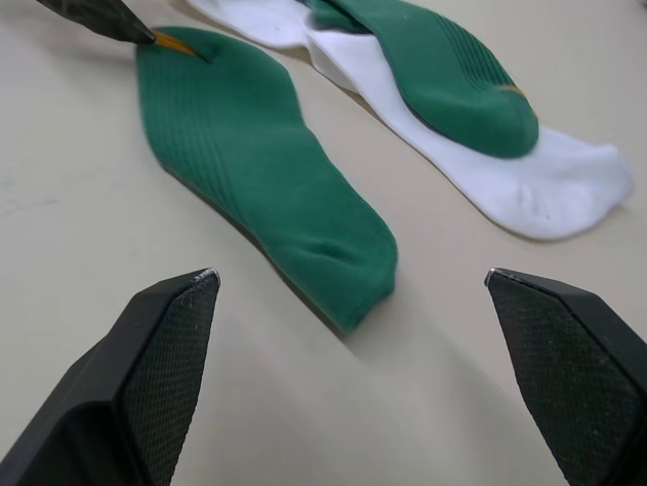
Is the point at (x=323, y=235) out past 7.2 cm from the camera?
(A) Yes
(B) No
(A)
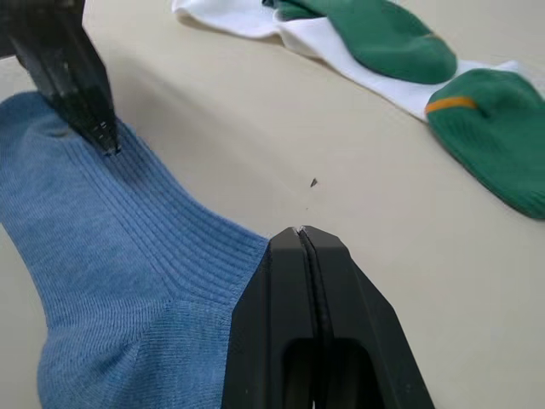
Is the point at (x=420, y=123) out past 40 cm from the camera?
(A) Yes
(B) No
(B)
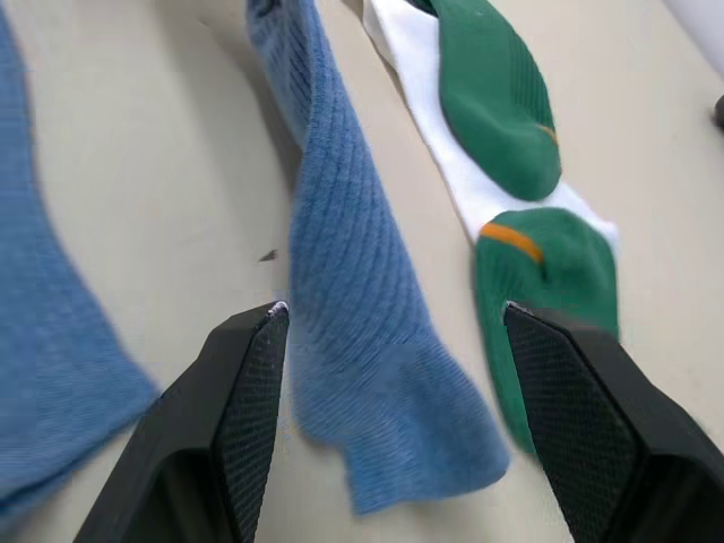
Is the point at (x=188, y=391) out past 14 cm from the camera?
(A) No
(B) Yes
(A)
